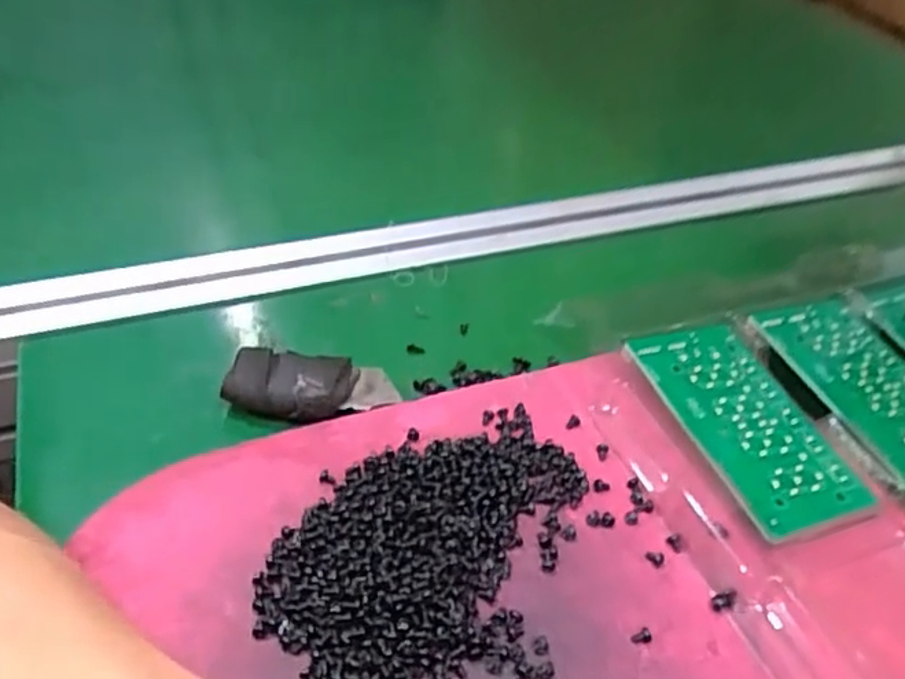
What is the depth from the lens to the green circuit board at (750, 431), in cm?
33.2
